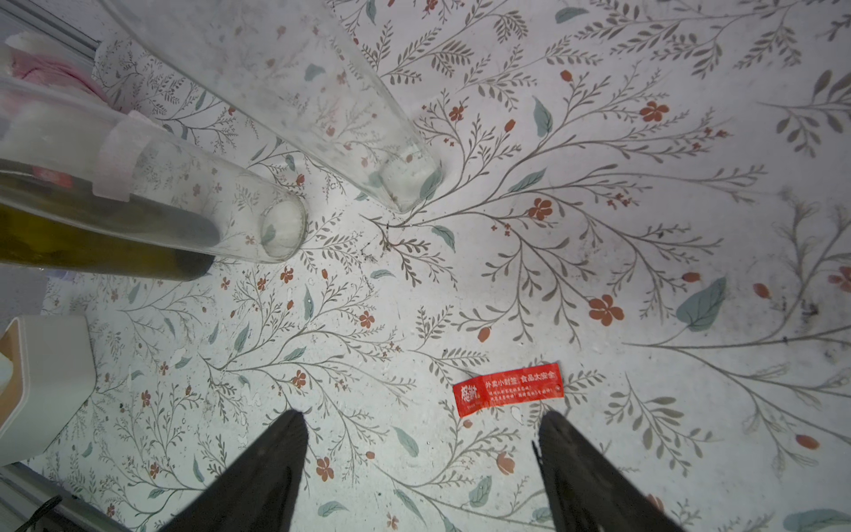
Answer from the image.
The longest side of the red label is approximately 2.9 inches.
As the crow flies, the pale label strip at (x=112, y=157) to the red label at (x=508, y=389) is 11.2 inches.
Looking through the camera, the pale label strip is about 6.9 inches away.
